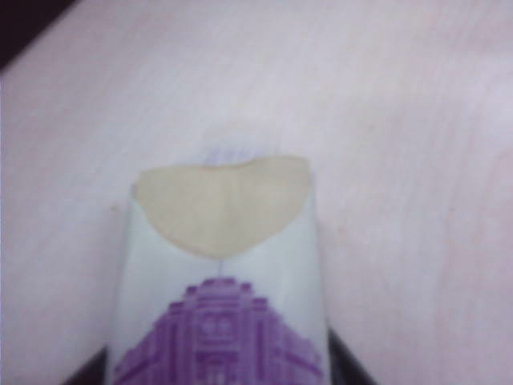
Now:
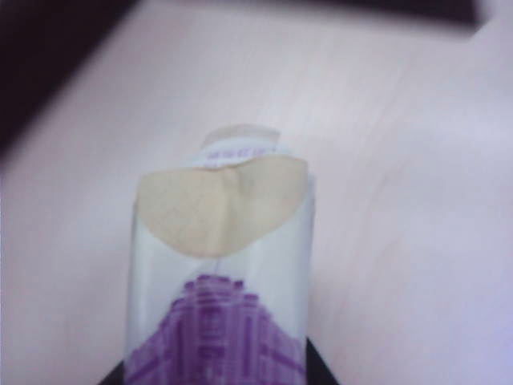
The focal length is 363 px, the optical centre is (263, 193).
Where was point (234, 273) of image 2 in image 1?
moved
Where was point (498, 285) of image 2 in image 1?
out of view
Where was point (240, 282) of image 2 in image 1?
moved
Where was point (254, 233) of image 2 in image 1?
moved
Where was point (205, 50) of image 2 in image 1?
out of view
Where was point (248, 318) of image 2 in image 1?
moved
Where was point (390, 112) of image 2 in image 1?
out of view
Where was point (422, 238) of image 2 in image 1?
out of view
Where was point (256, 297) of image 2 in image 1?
moved
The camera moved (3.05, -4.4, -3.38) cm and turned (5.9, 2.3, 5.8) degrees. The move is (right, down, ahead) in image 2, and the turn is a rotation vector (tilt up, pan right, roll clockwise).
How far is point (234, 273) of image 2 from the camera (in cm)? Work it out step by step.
Match in image 1: it moved, so can't triangulate
Depth by eye ~ 8.4 cm
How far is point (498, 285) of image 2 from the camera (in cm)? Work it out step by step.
Match in image 1: out of view, so can't triangulate
Depth by eye ~ 17.3 cm
